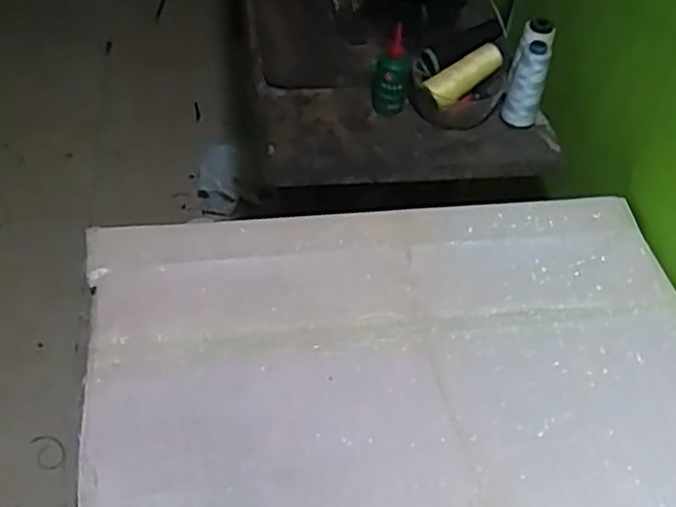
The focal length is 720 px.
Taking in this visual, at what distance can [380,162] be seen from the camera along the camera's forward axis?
894 millimetres

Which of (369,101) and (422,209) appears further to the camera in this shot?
(369,101)

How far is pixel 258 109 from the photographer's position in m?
0.960

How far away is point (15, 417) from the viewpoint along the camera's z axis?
58.28 inches

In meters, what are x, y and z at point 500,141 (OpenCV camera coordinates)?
(0.215, -0.149, 0.953)

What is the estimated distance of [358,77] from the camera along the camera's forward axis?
101.7 centimetres

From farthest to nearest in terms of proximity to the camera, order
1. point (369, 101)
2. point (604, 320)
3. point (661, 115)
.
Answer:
point (369, 101) > point (661, 115) > point (604, 320)

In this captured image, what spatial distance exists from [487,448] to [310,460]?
0.158m

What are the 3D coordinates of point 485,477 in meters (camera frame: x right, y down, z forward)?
(0.128, 0.195, 0.626)

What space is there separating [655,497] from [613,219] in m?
0.340

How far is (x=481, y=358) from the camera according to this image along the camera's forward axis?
2.330 ft

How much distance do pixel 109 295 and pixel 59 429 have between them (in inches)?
33.27

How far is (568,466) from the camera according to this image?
2.078ft

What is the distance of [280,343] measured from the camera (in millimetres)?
711

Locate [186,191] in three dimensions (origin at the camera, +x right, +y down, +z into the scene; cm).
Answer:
(-41.6, -17.1, 200.6)

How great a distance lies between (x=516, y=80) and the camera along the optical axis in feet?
3.035

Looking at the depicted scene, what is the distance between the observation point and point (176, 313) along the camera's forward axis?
731mm

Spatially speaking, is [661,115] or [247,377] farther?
[661,115]

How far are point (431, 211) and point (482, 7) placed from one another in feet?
1.430

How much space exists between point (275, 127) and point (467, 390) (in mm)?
443

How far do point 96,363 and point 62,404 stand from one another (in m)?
0.921

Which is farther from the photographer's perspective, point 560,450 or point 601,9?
point 601,9

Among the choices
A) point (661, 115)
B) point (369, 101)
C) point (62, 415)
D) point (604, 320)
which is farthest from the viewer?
point (62, 415)
